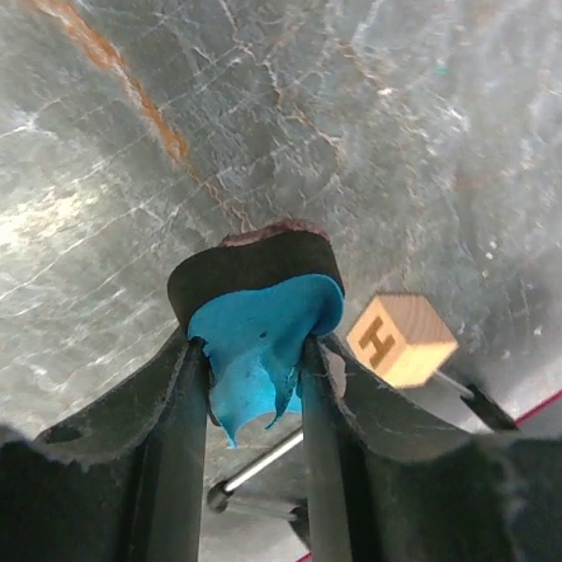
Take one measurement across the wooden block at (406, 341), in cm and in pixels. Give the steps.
Real size ≈ 4.0 cm
Endpoints: (368, 307), (436, 369)
Size in the image = √((436 - 368)² + (369 - 307)²) = 92 px
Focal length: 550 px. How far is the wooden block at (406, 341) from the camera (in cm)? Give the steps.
Depth = focal length × real size / size in the image = 550 × 4.0 / 92 = 23.9 cm
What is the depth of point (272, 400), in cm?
14.0
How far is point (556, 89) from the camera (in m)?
0.191
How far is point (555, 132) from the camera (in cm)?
20.7
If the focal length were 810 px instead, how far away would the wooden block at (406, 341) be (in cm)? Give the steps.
Depth = focal length × real size / size in the image = 810 × 4.0 / 92 = 35.2 cm
